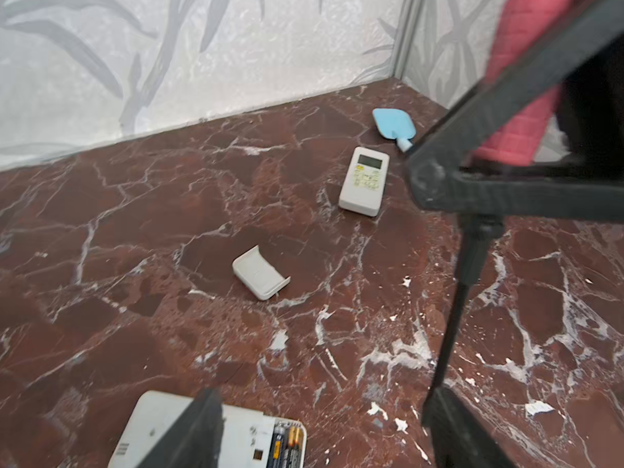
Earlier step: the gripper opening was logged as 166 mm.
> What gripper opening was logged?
The logged gripper opening was 166 mm.
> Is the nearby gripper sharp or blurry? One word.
Blurry
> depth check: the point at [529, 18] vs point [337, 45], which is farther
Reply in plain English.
Point [337, 45], by depth.
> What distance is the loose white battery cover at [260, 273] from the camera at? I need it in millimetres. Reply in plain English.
Maybe 377 mm.
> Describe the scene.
A reddish-brown marbled surface with white veins holds several small items, including a white remote with a screen, a small white cover, a light blue object and a white device with its batteries showing. Dark gripper parts and a red ridged piece come in from the right. Behind the surface is a pale wall with a grey leaf pattern.
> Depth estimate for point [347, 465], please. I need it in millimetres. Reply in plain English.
276 mm.
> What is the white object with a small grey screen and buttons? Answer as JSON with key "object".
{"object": "remote control"}
